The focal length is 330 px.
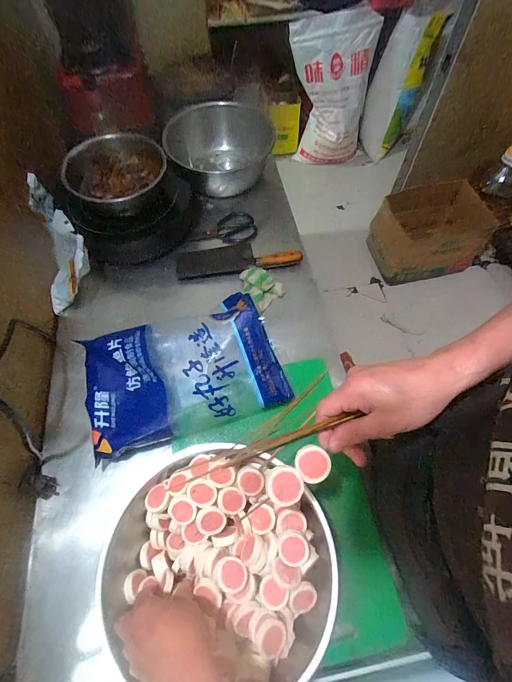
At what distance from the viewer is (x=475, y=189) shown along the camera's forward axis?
1562mm

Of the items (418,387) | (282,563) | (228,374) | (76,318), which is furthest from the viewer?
(76,318)

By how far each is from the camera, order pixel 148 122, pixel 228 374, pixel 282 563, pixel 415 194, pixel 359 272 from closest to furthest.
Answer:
1. pixel 282 563
2. pixel 228 374
3. pixel 148 122
4. pixel 415 194
5. pixel 359 272

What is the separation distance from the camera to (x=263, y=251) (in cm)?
87.1

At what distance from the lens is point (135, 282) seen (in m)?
0.807

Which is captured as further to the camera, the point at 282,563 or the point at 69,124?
the point at 69,124

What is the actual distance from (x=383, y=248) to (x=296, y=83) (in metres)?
1.022

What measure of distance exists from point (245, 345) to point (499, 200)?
170.6 centimetres

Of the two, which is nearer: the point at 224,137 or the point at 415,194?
the point at 224,137

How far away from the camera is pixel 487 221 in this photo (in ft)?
5.399

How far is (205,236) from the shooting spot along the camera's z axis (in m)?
0.865

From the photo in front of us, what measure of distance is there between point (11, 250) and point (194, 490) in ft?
2.216

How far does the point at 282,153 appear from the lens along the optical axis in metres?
2.240

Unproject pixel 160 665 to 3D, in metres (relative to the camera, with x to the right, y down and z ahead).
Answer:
(-0.091, 0.311, 0.316)

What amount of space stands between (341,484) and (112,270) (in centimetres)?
68.1

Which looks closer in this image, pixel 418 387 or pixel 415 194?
pixel 418 387

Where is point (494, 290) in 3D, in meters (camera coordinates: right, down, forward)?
(1.123, -0.239, 1.556)

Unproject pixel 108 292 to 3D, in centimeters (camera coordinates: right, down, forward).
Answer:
(-35.2, -11.6, 78.5)

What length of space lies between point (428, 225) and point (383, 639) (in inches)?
66.49

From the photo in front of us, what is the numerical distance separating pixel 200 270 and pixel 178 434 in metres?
0.405

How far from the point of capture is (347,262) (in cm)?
204.0

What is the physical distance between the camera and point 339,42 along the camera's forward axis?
145.6 cm

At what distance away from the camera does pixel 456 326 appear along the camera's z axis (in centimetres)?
155.3
